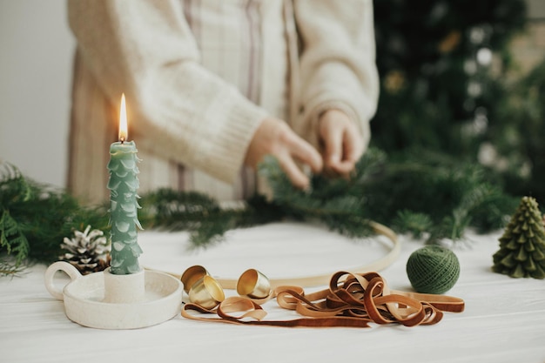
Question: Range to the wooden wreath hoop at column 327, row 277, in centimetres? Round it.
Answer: About 95 centimetres from the camera.

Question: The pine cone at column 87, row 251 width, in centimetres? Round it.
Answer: About 6 centimetres.

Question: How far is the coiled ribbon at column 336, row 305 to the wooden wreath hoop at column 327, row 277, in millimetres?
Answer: Estimated: 73 millimetres.

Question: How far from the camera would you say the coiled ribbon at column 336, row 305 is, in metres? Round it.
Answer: Looks like 0.88 metres.

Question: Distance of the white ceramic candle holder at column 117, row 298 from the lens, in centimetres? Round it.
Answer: Depth: 82 centimetres.

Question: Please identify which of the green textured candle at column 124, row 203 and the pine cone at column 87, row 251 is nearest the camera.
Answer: That would be the green textured candle.

